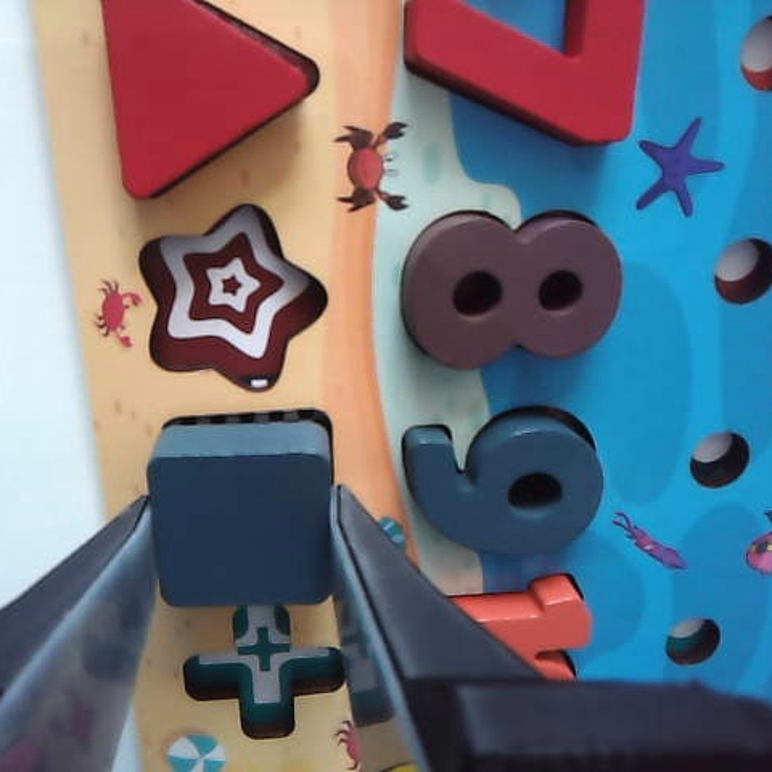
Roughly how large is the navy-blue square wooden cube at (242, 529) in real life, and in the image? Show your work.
Physical span ≈ 2.9 cm
Opposite edges: (238, 424), (245, 604)
Apparent span = √((245 - 238)² + (604 - 424)²) = 180 px
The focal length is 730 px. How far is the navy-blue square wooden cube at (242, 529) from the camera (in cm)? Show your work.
Distance = focal length · physical span / apparent span = 730 · 2.9 / 180 = 11.8 cm
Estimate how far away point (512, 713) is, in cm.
4.2
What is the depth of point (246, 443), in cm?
11.7
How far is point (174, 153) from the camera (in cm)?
12.3
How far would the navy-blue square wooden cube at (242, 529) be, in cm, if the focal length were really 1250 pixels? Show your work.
Distance = focal length · physical span / apparent span = 1250 · 2.9 / 180 = 20.1 cm
